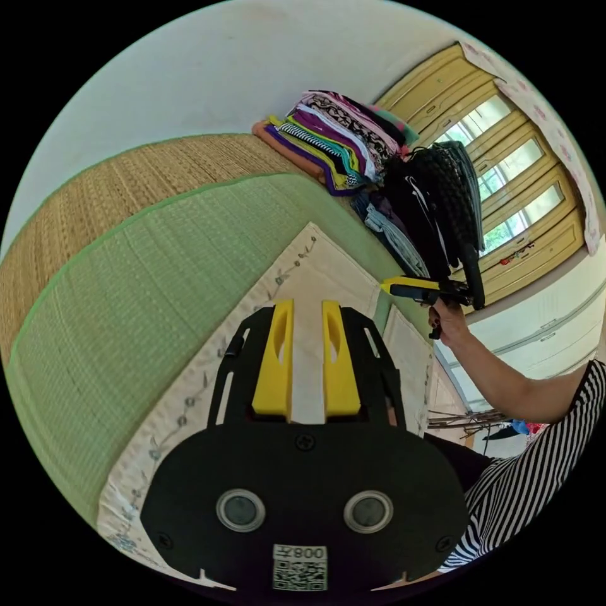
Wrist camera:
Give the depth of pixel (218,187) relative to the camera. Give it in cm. 30.0 cm
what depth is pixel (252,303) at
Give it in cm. 25.2 cm
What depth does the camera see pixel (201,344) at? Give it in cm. 19.5 cm
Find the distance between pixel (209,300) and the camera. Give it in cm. 22.1 cm
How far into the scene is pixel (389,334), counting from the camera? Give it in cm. 38.9 cm
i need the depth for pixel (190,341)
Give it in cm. 18.9 cm
